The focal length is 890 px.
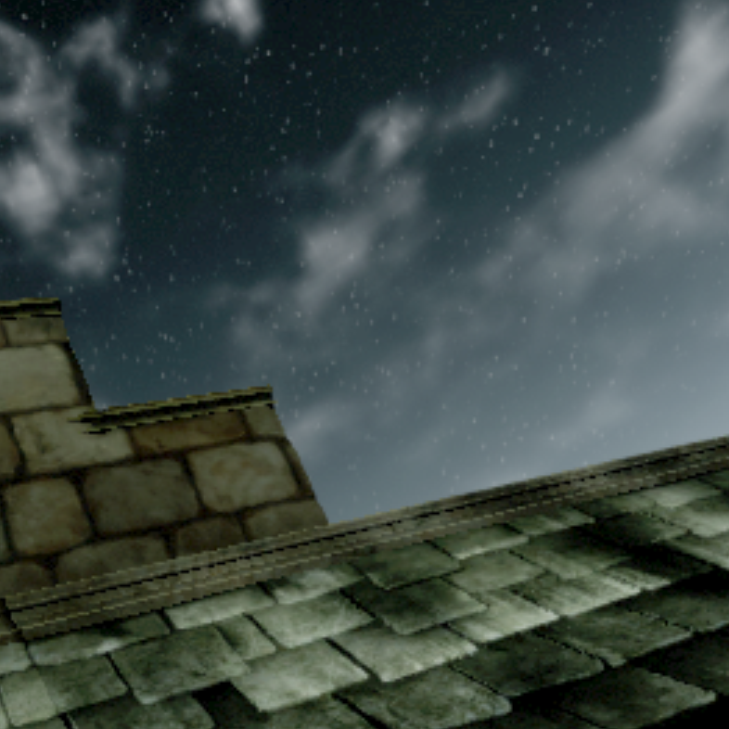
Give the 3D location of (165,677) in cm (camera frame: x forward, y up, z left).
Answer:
(295, -110, 70)

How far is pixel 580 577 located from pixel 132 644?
189 centimetres

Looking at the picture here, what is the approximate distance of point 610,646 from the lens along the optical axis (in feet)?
10.0

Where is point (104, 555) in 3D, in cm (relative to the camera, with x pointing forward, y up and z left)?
(391, -88, 119)

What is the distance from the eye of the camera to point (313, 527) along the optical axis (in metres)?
4.38

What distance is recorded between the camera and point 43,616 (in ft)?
11.0

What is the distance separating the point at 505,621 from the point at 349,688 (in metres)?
0.76

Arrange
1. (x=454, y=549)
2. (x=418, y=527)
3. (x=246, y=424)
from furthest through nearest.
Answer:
(x=246, y=424) → (x=418, y=527) → (x=454, y=549)

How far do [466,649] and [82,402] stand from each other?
7.93 feet

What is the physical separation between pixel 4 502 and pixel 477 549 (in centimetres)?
216

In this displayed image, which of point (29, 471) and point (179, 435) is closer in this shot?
point (29, 471)

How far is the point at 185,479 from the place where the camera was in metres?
4.34

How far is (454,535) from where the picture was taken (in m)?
4.13

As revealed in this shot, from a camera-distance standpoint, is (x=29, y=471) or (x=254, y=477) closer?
(x=29, y=471)

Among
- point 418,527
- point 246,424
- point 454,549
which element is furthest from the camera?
point 246,424

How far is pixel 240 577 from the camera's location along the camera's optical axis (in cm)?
366

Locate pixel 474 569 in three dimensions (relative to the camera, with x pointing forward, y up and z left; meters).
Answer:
(3.83, -0.92, -0.48)

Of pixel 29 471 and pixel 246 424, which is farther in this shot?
pixel 246 424

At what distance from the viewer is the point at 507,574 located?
3759 mm

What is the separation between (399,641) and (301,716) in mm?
612

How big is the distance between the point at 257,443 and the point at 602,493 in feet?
6.00

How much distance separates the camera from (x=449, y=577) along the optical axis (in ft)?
12.3

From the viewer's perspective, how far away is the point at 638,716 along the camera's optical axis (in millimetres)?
2537
